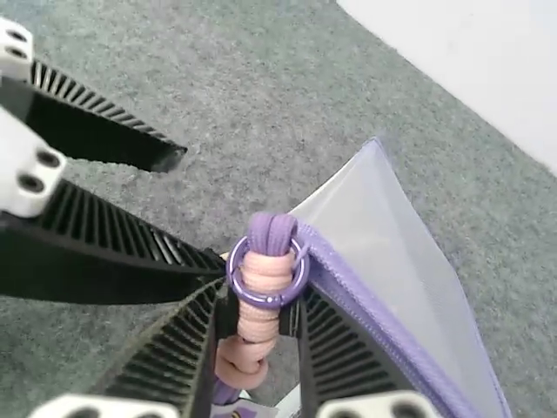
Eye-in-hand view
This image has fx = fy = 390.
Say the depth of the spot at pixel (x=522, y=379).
28.5 centimeters.

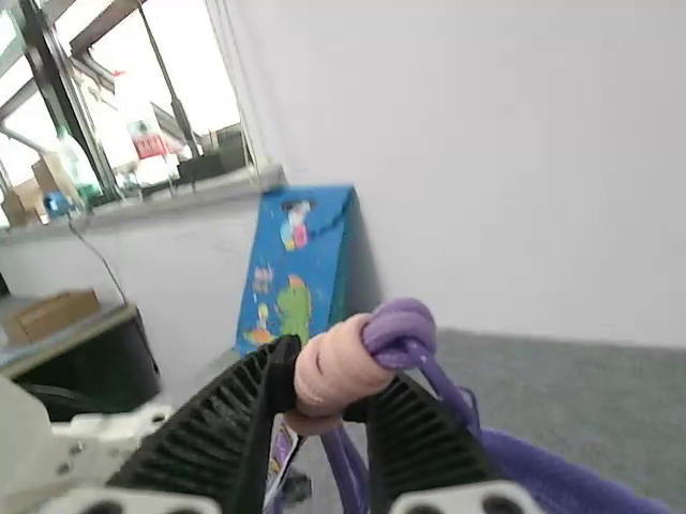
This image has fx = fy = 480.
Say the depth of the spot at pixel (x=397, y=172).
64.7 centimeters.

